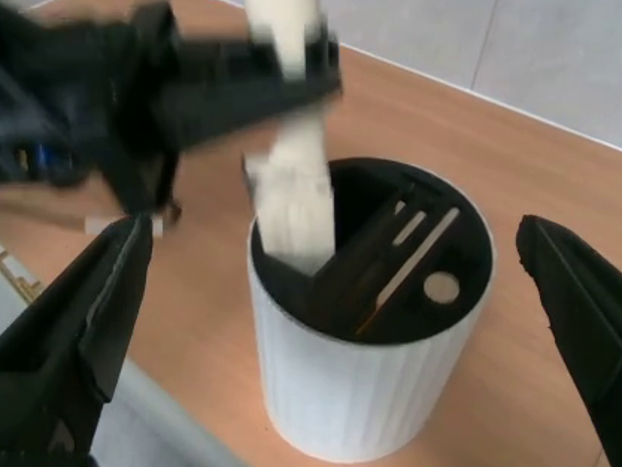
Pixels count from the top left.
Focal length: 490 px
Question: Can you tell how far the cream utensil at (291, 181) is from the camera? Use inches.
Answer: 10.2

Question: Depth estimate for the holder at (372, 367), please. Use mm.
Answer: 267

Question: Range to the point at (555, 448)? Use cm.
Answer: 41.1

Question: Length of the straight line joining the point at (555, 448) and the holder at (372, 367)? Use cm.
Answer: 25.0

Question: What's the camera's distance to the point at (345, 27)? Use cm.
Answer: 82.7

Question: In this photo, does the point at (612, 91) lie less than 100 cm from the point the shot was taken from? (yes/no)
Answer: Yes

